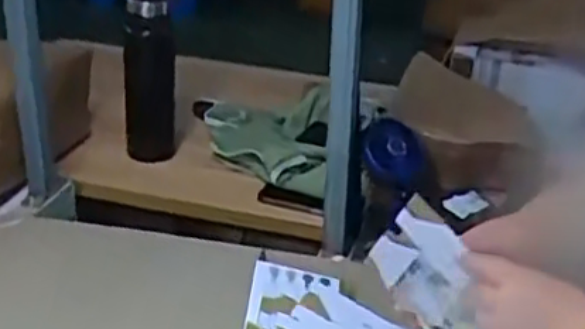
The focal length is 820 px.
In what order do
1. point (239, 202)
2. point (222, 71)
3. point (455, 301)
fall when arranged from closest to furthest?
point (455, 301) < point (239, 202) < point (222, 71)

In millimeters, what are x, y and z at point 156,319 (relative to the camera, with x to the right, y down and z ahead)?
(-178, 202, 1070)

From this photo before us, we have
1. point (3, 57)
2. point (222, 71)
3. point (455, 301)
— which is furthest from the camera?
point (222, 71)

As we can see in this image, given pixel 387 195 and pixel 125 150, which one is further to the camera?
pixel 125 150

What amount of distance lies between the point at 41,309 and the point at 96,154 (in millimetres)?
298

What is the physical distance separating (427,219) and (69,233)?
1.739 feet

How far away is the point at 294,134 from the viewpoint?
4.444 ft

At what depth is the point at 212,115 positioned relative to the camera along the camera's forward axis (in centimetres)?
146.5

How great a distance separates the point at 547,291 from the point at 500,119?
673 millimetres

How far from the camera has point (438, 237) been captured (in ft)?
2.400

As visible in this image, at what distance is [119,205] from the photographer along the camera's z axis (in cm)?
125.4

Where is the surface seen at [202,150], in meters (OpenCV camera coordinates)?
(-0.145, -0.023, 1.331)

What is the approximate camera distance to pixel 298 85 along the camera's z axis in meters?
1.515

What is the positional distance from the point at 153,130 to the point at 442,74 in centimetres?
45.3

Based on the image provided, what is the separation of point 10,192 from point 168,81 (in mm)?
297

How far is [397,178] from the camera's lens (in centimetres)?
104.0

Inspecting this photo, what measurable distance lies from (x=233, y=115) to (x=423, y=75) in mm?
368

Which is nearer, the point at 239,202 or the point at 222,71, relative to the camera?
the point at 239,202

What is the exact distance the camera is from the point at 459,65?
1357 millimetres

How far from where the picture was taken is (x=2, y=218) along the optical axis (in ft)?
3.739

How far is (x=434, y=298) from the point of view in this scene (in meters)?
0.783

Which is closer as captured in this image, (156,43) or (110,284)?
(110,284)

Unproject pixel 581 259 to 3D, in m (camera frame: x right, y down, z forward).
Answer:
(0.281, 0.092, 0.807)
